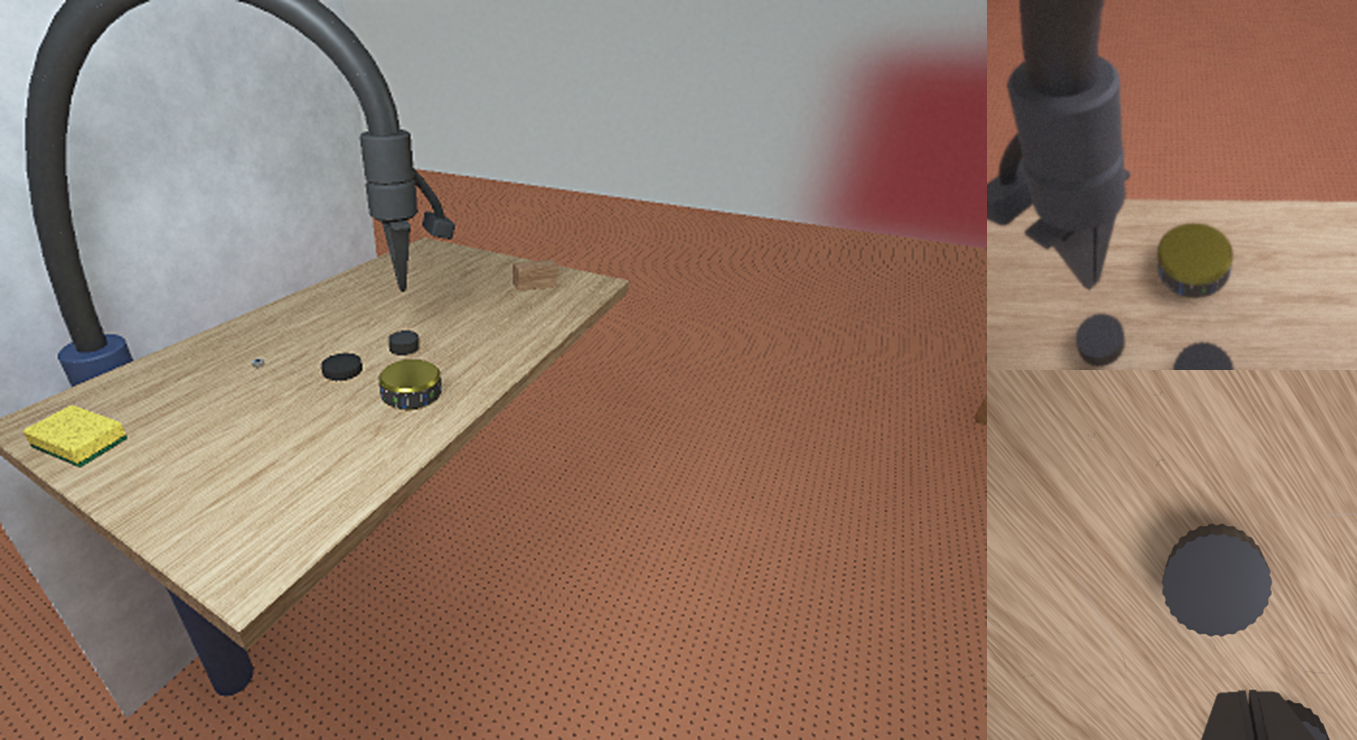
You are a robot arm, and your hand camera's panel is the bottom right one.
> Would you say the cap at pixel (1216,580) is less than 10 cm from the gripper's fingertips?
yes
